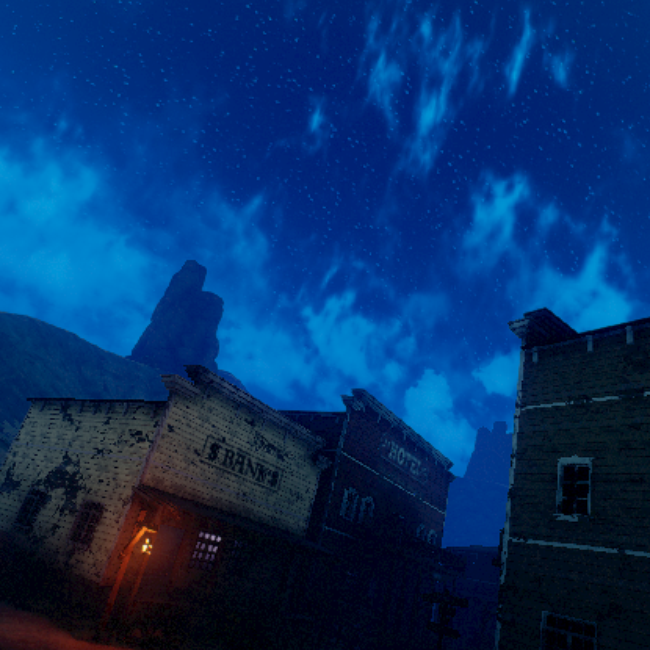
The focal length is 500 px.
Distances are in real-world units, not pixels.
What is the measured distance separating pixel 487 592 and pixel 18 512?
1310 inches

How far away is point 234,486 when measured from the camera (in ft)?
67.0

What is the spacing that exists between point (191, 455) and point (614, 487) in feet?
46.0

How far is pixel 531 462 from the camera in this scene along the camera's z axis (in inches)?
571

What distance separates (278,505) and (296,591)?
17.5ft

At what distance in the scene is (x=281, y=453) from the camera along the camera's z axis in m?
22.9

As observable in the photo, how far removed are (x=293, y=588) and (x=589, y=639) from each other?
16.3 m

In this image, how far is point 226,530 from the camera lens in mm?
17193

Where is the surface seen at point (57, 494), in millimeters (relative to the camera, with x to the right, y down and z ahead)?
(-10323, 6612, 19213)

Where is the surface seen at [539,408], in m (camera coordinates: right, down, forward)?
(6.63, 2.61, 15.17)

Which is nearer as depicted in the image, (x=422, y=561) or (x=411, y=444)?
(x=422, y=561)

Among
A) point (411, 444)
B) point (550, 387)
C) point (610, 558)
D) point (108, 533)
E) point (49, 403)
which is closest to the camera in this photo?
point (610, 558)

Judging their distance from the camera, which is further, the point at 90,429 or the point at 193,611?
the point at 90,429

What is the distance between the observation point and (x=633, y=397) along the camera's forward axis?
13.0 metres

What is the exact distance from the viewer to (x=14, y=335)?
61.5 metres

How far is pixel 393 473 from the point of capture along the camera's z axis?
1251 inches

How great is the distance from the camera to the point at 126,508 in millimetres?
16606

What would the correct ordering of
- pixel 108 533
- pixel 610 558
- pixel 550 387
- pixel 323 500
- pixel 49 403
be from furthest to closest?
pixel 323 500, pixel 49 403, pixel 108 533, pixel 550 387, pixel 610 558

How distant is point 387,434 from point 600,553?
781 inches

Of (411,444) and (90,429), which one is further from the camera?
(411,444)

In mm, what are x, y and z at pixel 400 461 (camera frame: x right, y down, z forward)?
(5012, 9146, 32583)

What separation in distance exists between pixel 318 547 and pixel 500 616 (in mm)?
10391

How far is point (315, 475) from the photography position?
24899 mm
